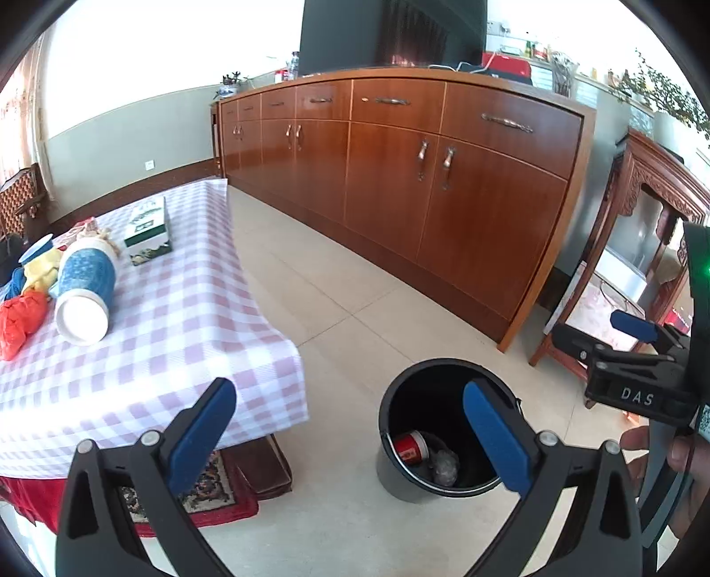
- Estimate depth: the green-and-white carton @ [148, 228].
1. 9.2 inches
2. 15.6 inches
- 1
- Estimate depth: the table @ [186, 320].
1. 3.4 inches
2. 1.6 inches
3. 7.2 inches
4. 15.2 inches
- 3
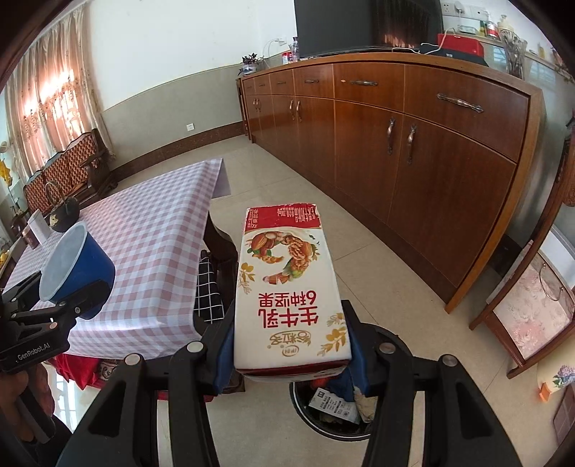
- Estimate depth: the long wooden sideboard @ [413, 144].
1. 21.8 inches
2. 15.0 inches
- 1
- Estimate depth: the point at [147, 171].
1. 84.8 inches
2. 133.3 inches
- 1
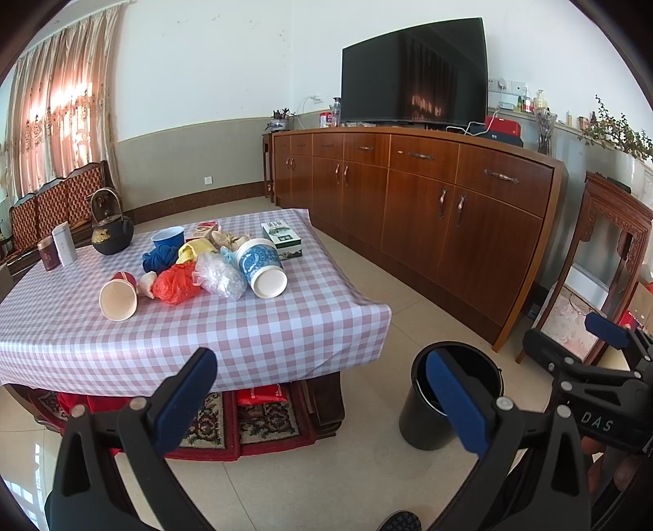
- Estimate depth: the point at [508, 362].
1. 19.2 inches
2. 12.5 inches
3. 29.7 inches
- 3
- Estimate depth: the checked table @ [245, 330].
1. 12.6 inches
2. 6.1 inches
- 1
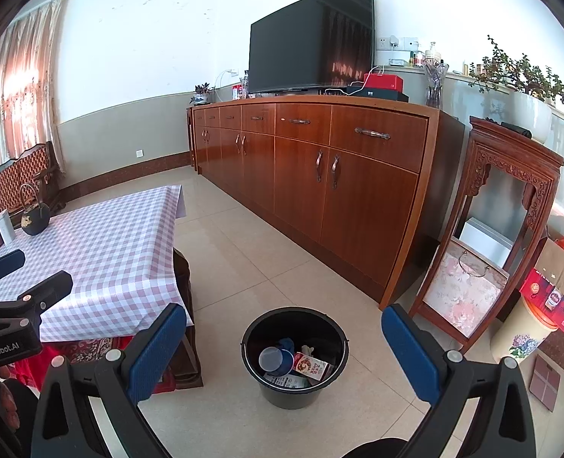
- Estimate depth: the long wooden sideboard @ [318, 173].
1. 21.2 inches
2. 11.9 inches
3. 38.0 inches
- 3
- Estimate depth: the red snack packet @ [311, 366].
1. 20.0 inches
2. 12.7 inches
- 1
